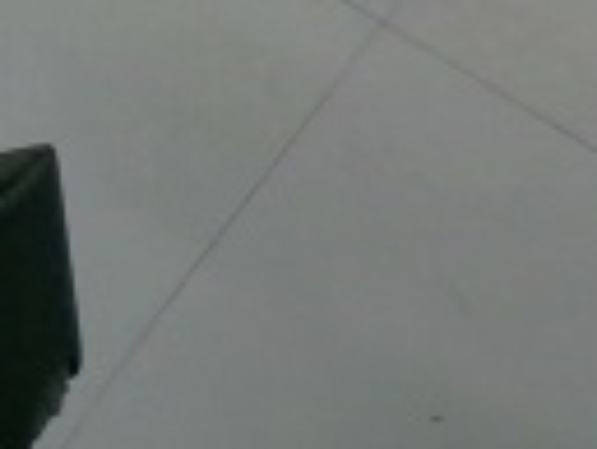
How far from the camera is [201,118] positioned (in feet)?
0.655

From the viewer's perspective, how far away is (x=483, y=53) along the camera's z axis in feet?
0.639

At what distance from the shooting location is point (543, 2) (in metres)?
0.196

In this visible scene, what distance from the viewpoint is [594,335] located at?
0.577ft

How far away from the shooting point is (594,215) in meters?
0.182

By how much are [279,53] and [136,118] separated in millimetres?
30

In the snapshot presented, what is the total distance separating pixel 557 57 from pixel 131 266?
3.55 inches

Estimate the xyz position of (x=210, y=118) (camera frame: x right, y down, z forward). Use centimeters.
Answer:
(-1.6, -2.1, 19.9)

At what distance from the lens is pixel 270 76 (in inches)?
7.87

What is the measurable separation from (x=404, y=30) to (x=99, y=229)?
70mm

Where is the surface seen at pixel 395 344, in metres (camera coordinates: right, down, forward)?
(0.018, 0.021, 0.181)

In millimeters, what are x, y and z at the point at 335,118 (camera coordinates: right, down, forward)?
(8, -21, 196)

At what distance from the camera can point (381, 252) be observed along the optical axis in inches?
7.34

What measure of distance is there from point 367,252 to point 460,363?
26 mm

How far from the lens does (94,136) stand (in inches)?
7.93

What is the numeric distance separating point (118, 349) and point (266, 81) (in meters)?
0.057

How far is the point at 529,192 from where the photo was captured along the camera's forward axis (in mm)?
185
